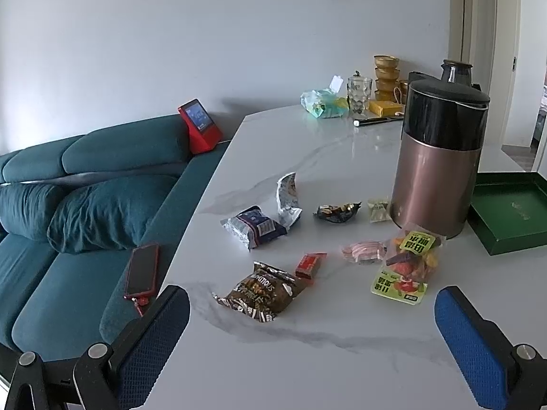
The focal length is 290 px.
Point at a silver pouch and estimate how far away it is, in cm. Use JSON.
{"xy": [287, 199], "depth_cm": 55.1}
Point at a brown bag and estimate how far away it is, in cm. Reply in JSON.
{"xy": [257, 293], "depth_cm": 36.1}
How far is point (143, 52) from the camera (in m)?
1.03
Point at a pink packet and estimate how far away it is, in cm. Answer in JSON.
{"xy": [361, 251], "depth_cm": 43.0}
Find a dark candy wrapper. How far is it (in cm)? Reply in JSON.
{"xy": [338, 211], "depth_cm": 49.0}
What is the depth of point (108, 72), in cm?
106.4
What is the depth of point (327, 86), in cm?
113.2
